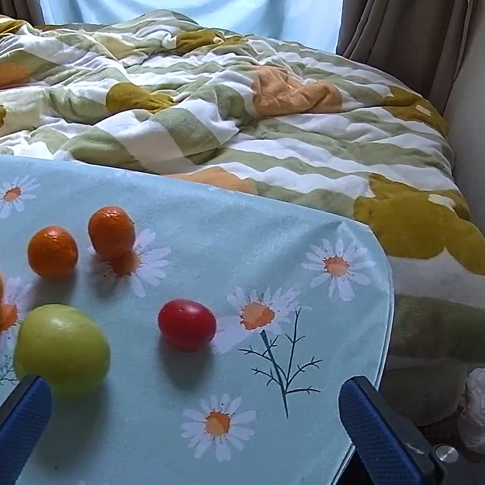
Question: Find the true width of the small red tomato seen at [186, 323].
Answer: 1.3 inches.

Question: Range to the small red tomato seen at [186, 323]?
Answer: 7.6 inches.

